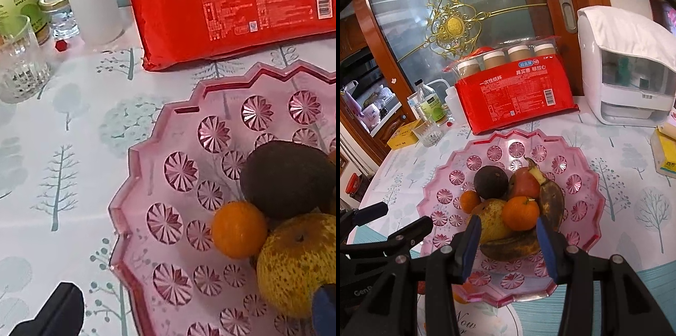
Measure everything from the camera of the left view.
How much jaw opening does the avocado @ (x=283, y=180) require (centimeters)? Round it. Around 6 cm across.
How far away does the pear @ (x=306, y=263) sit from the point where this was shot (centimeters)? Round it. The pear @ (x=306, y=263) sits about 19 cm away.
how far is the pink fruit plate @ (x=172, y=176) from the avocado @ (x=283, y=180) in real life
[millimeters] Looks like 78 mm.
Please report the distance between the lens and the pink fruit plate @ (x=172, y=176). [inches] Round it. Its depth is about 10 in.
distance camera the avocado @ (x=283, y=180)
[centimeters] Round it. 21 cm from the camera.
